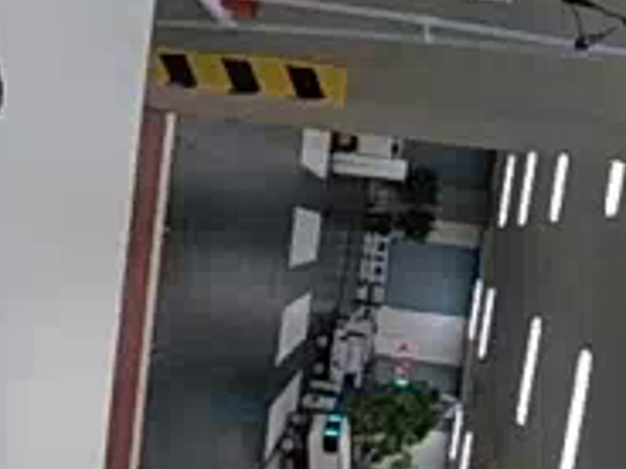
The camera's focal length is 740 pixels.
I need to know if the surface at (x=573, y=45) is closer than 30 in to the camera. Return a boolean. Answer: false
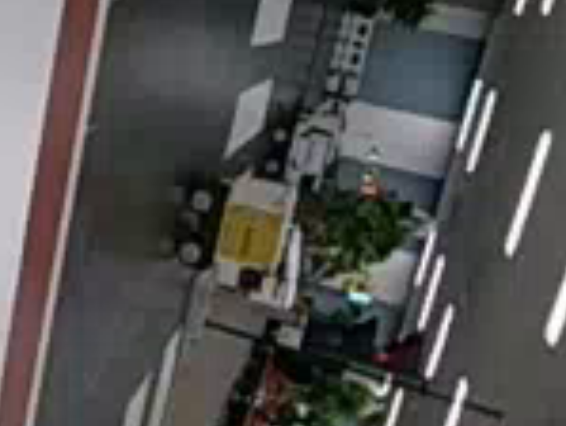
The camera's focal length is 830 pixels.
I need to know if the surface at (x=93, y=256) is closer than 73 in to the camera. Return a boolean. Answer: false
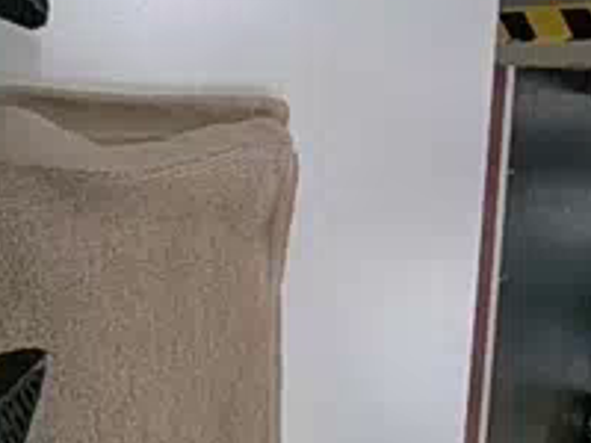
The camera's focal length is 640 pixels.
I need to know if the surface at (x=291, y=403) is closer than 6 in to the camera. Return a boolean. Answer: false
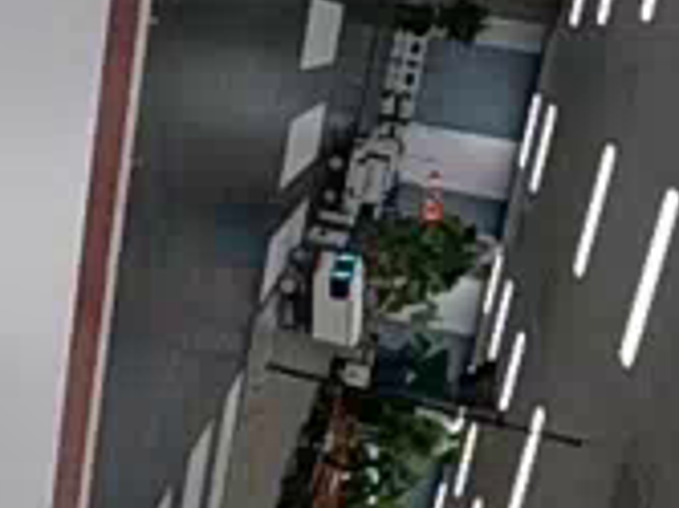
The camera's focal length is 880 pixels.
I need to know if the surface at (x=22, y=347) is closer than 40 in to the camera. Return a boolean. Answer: true
